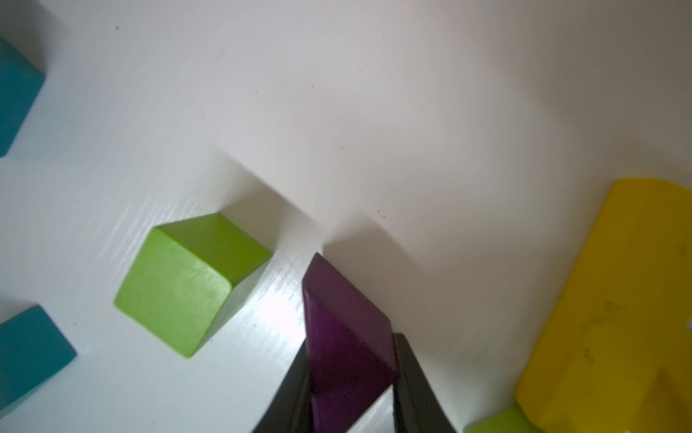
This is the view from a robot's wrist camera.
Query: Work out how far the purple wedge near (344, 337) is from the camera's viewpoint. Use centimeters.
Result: around 7.4cm
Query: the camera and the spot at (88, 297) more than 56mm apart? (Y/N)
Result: Y
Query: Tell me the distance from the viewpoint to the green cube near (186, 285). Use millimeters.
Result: around 76mm
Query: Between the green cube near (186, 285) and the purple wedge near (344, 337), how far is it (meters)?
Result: around 0.051m
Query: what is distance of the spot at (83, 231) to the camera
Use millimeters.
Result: around 104mm
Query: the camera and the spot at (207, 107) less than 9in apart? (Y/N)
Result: Y
